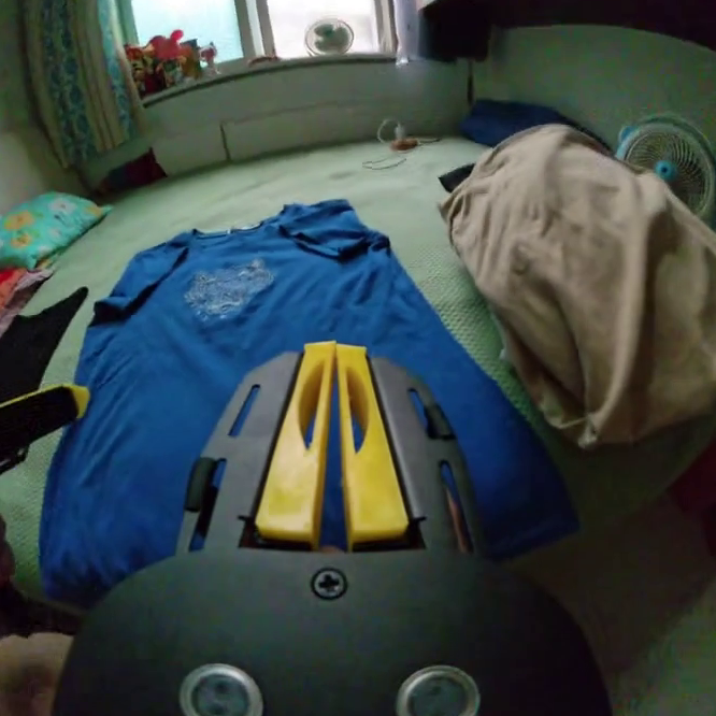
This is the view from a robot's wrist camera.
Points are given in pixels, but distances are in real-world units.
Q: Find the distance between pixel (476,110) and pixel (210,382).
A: 2.011 m
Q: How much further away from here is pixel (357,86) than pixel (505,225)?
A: 1.053 m
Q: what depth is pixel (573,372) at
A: 0.190 m
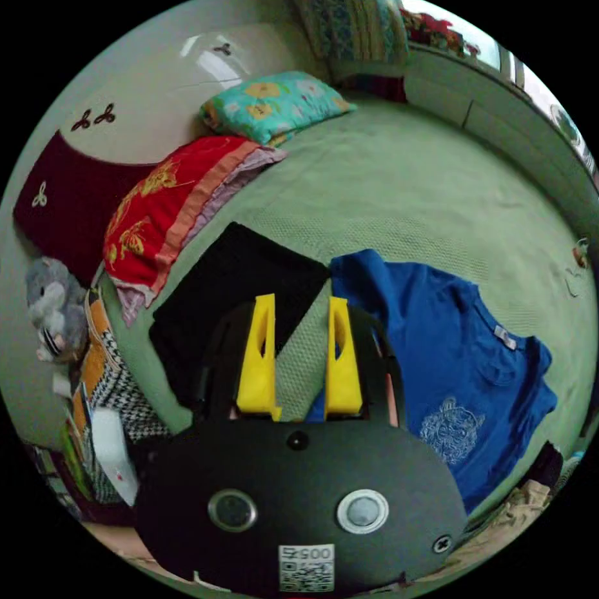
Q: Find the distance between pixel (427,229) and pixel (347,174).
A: 0.256 m
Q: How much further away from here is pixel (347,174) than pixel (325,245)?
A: 0.075 m
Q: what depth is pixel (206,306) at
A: 0.266 m
